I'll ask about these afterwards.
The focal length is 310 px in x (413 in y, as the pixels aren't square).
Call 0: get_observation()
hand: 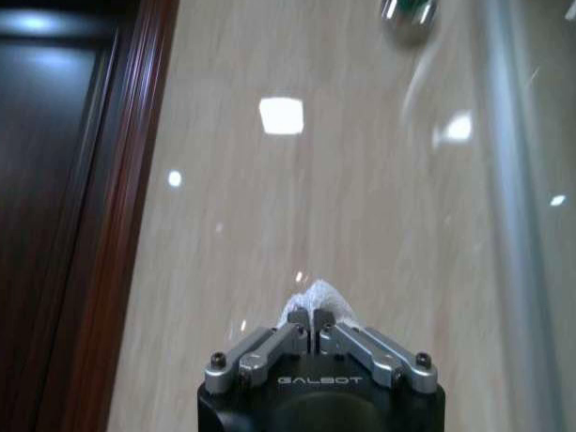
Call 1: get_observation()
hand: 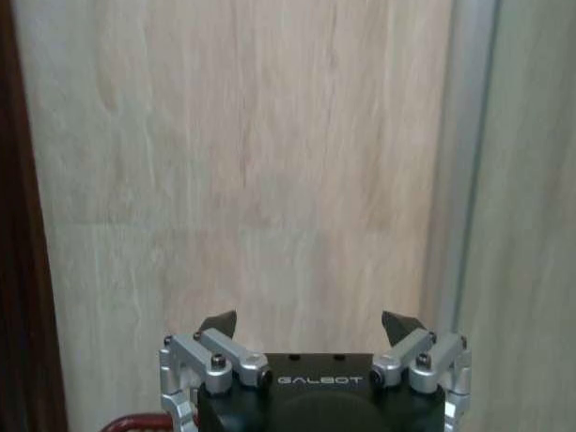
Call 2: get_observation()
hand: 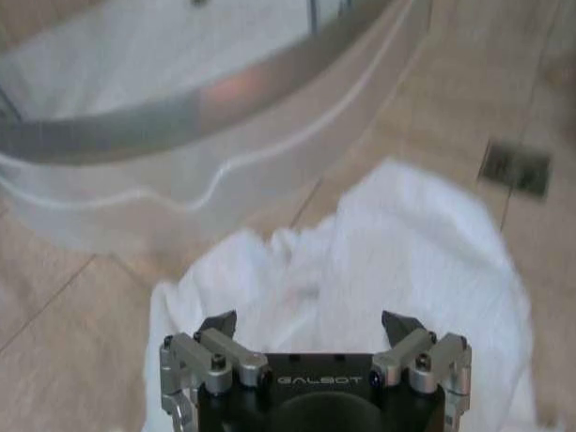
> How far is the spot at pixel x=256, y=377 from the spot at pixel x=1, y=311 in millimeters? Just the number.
639
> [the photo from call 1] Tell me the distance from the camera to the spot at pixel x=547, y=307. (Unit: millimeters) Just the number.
428
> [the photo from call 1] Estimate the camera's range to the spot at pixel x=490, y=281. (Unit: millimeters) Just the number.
416
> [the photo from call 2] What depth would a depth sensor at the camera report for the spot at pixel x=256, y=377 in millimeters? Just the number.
126
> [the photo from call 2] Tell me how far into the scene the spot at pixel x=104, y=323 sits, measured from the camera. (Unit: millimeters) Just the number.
493
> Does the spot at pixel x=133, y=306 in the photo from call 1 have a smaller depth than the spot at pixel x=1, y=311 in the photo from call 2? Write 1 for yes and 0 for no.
1
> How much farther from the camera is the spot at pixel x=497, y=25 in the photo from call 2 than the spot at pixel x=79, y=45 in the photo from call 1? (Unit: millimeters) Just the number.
448
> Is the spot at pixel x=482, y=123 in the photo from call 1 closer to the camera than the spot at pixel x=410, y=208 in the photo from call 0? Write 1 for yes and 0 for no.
1
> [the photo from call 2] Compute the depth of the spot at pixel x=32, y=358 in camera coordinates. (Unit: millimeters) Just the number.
475
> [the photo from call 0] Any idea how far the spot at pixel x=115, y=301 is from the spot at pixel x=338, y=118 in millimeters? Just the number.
367
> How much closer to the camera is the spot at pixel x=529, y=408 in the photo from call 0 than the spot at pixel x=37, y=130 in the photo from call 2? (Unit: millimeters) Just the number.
125
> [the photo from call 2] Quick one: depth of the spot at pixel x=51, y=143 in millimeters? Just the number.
457
